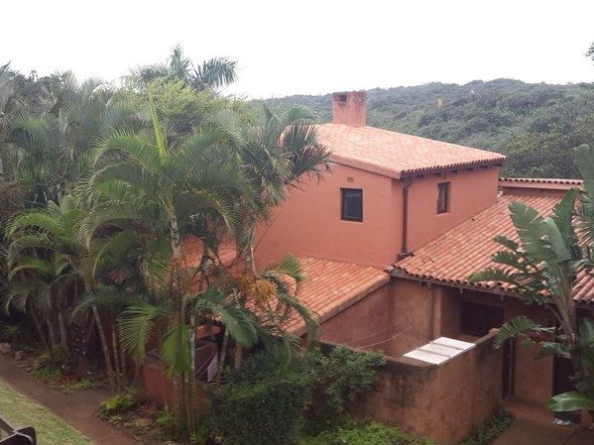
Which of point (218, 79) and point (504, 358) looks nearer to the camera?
point (504, 358)

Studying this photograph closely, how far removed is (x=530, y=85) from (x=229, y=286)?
5917 centimetres

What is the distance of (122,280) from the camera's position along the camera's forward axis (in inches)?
467

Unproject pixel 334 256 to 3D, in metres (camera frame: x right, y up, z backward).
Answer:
(0.95, -0.86, -16.70)

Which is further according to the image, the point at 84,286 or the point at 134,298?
the point at 84,286

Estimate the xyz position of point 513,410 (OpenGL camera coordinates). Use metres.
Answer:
(4.39, -3.83, -13.55)

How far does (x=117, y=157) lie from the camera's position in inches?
428

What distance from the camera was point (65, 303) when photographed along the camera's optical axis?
46.9 ft

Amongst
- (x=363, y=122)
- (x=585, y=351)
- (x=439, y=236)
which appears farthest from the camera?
(x=363, y=122)

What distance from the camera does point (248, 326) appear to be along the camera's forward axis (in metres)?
9.91

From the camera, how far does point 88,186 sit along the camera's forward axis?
988 cm

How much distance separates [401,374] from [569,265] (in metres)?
3.25

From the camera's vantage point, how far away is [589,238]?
1064cm

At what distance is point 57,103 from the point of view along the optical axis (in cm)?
1501

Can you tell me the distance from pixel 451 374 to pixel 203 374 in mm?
4662

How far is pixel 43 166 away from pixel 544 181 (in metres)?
13.1

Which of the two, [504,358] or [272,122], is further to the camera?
[504,358]

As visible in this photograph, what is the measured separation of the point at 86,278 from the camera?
1118 centimetres

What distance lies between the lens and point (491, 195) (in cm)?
1889

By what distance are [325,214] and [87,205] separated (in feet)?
23.6

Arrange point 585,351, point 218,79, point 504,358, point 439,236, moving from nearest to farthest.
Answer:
1. point 585,351
2. point 504,358
3. point 439,236
4. point 218,79

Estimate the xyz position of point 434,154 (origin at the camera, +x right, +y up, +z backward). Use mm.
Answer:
(3766, 1875, -18129)

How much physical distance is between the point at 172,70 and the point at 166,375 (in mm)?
18612
